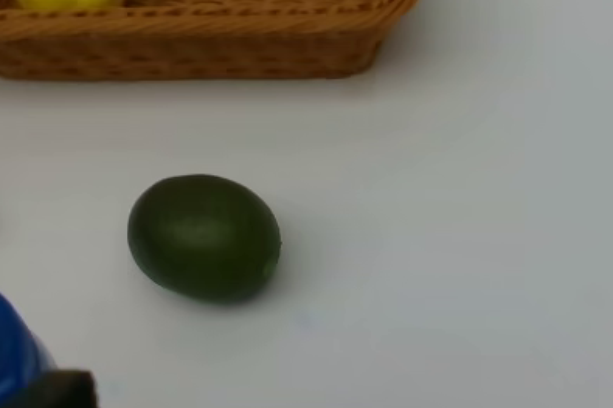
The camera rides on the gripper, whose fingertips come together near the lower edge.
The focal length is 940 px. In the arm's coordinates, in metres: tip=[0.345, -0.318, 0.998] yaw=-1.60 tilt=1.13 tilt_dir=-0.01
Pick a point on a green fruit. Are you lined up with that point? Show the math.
Green fruit: at (202, 233)
Going straight down, the gripper lands: below the picture
Gap right in the picture ≈ -0.104 m
Gap up in the picture ≈ 0.207 m
Picture right, in the arm's axes = (cos(yaw), sin(yaw)) = (cos(-1.60), sin(-1.60)) = (-0.029, -1.000)
Picture up, in the arm's axes = (-sin(yaw), cos(yaw)) = (1.000, -0.029)
Move = gap right · picture right + gap up · picture up = -0.104 · (-0.029, -1.000) + 0.207 · (1.000, -0.029) = (0.210, 0.098) m
Target = tip + move = (0.345, -0.318) + (0.210, 0.098) = (0.555, -0.220) m
Length of the move = √(0.210² + 0.098²) = 0.232 m
Lined up (within 0.02 m)? 0.232 ≥ 0.02, so no
